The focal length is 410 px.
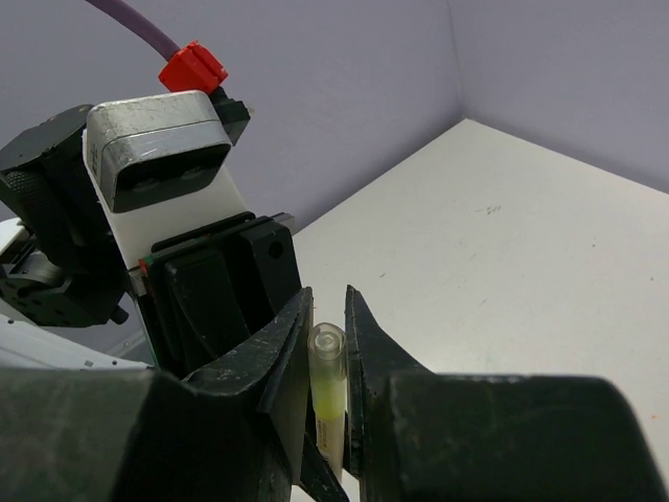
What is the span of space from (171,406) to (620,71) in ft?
2.353

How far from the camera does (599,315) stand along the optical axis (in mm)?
511

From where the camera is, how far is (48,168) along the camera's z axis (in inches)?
7.38

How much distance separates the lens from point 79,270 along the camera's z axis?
0.789 feet

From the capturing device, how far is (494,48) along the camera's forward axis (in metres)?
0.740

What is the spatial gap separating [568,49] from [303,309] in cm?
68.8

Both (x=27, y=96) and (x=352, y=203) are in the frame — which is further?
(x=352, y=203)

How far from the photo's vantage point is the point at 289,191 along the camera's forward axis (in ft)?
2.607

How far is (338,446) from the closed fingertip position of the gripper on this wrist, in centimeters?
6.7

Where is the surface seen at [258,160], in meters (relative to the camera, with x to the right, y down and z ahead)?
(-0.150, -0.157, 0.732)

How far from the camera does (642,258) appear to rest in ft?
1.779

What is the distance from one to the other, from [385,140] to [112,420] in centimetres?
86.0

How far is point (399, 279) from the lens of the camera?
0.661 m

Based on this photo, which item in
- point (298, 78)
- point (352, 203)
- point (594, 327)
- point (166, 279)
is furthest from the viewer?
point (352, 203)

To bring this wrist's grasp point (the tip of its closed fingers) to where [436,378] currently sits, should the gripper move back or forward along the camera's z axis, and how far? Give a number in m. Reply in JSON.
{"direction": "back", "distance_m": 0.115}

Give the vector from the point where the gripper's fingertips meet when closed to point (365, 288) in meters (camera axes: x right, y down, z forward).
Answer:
(0.042, 0.046, 0.523)

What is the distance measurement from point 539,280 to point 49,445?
621mm

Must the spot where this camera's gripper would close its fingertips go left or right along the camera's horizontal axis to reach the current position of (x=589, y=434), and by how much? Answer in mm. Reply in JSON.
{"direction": "right", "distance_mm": 24}

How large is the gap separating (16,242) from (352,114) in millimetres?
615

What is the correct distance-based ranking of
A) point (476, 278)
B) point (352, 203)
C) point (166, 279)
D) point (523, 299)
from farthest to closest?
point (352, 203)
point (476, 278)
point (523, 299)
point (166, 279)

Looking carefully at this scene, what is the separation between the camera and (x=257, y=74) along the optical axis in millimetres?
660

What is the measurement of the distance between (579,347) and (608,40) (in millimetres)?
417

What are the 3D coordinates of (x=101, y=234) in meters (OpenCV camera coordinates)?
(-0.126, -0.007, 0.213)

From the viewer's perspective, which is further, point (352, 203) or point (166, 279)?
point (352, 203)

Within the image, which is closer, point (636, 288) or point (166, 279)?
point (166, 279)

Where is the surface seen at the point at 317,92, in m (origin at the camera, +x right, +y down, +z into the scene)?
(-0.045, -0.276, 0.726)

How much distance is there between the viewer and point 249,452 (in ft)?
0.196
